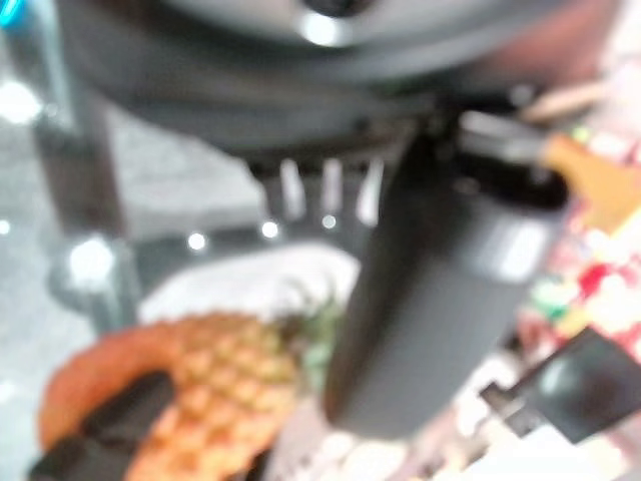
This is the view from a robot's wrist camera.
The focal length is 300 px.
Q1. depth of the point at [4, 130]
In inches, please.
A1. 4.6 inches

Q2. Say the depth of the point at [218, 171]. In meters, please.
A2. 0.521 meters

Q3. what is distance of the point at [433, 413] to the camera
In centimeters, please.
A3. 7.7 centimeters

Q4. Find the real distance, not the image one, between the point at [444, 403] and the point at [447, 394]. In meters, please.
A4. 0.004 meters

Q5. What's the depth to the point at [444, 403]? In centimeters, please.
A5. 7.4 centimeters

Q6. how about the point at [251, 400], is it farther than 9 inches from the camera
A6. No

